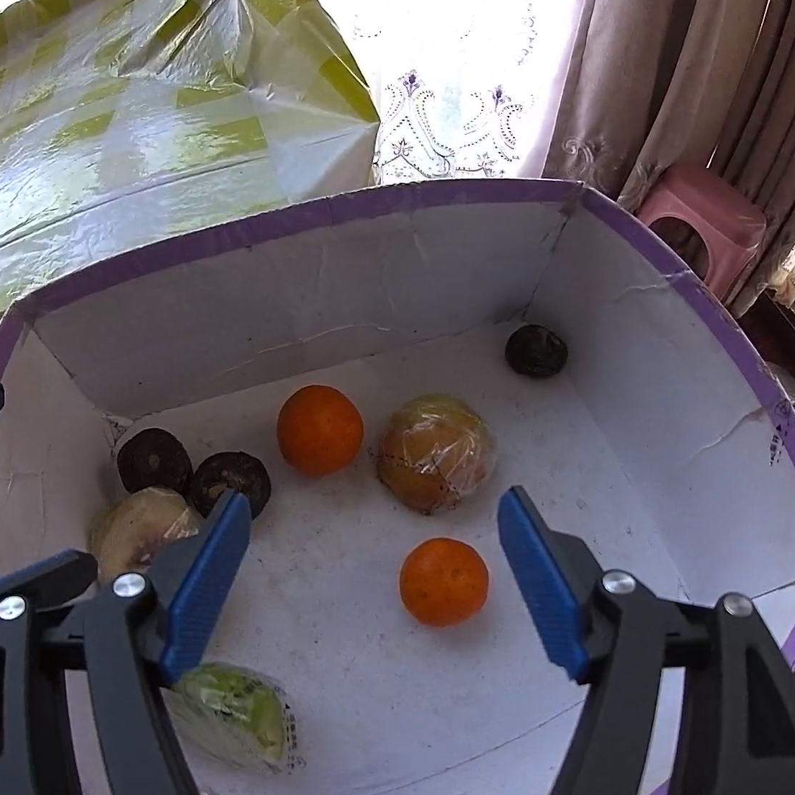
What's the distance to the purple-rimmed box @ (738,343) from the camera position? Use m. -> I'd estimate 0.157 meters.
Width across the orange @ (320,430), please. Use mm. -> I'd put it at 44 millimeters.
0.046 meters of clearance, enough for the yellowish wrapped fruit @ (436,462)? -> No.
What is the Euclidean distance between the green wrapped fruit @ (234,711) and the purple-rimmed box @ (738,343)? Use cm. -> Approximately 26.5 centimeters.
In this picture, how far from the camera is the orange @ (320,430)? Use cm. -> It's 20.8 centimeters away.
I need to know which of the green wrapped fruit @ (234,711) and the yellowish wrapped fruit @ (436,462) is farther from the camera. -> The yellowish wrapped fruit, by depth.
